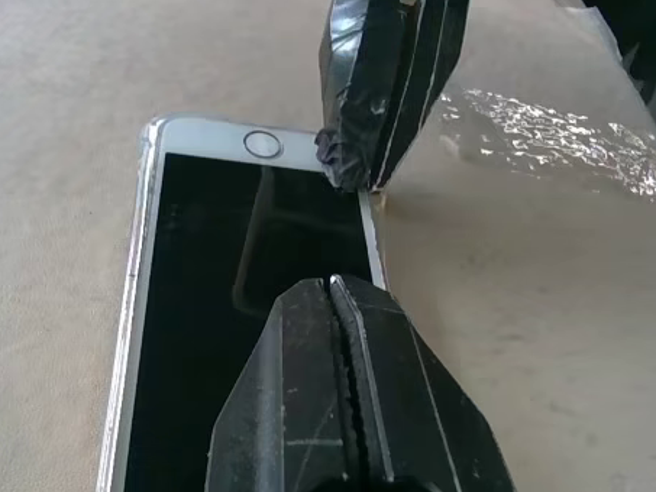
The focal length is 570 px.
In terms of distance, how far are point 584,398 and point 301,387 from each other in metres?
0.10

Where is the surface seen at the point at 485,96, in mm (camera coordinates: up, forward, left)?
(56, 223, -59)

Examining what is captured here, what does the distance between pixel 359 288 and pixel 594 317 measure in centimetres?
10.0

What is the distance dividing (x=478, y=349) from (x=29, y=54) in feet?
0.51

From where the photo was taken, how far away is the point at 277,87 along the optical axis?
19.1 centimetres

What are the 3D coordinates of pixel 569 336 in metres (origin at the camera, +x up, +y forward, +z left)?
(-0.023, 0.151, -0.061)

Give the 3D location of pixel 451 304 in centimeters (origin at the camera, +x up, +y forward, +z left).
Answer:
(-1.5, 14.8, -3.1)

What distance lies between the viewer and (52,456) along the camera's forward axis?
98 mm

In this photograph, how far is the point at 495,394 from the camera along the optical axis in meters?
0.13

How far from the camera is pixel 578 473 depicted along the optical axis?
0.13 m

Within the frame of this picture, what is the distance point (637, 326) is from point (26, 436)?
151mm

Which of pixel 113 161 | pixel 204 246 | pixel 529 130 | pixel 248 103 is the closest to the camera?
pixel 204 246

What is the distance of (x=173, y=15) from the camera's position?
0.671ft

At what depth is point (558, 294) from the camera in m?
0.16

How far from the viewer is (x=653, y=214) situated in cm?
19.7

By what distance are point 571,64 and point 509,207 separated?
0.11m

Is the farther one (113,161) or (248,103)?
(248,103)

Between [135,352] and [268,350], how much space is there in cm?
4.9

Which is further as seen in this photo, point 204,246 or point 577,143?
point 577,143

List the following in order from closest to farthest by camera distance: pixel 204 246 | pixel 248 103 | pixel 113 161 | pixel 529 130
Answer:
pixel 204 246, pixel 113 161, pixel 248 103, pixel 529 130

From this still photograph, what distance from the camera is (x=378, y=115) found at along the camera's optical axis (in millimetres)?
141

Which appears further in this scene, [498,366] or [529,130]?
[529,130]

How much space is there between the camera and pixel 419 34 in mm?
147
